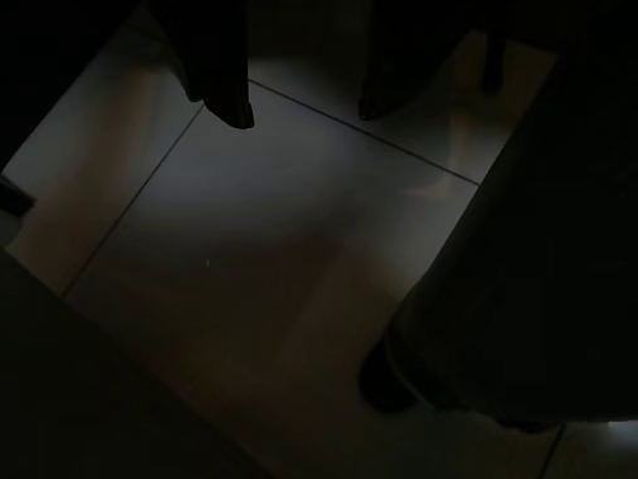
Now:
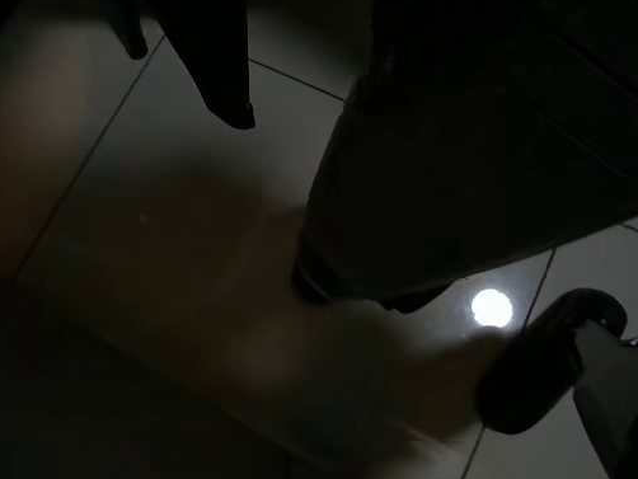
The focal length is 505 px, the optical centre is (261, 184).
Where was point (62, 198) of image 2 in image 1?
[115, 225]
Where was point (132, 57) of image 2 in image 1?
[190, 100]
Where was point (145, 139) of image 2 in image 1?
[194, 173]
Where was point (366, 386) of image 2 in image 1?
[392, 440]
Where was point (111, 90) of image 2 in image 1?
[168, 129]
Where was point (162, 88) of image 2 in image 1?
[213, 127]
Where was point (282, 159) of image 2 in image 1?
[320, 197]
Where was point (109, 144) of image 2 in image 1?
[162, 177]
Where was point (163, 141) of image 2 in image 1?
[209, 176]
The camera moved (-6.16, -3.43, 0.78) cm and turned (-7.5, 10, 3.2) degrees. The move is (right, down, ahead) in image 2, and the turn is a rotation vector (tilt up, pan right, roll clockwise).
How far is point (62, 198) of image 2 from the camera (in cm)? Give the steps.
Same point in image 1: (115, 225)
Lens distortion: small
With the camera's turn undone = (115, 225) rotated by (7.5, -10, -3.2) degrees = (15, 170)
Disparity in x = 15 - 62 = -47 px
Pixels from centre = 15 - 261 = -246 px
Depth = (focal length × move right - pixels from centre × move ahead) / disparity = (505 × (-6.16) - (-246) × 0.78) / (-47) = (-3110.8 - (-191.88)) / (-47) = -2918.92 / (-47) = 62.1 cm
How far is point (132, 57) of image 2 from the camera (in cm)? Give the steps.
Same point in image 1: (190, 100)
Lens distortion: small
With the camera's turn undone = (190, 100) rotated by (7.5, -10, -3.2) degrees = (86, 32)
Disparity in x = 86 - 132 = -46 px
Pixels from centre = 86 - 261 = -175 px
Depth = (focal length × move right - pixels from centre × move ahead) / disparity = (505 × (-6.16) - (-175) × 0.78) / (-46) = (-3110.8 - (-136.5)) / (-46) = -2974.3 / (-46) = 64.7 cm
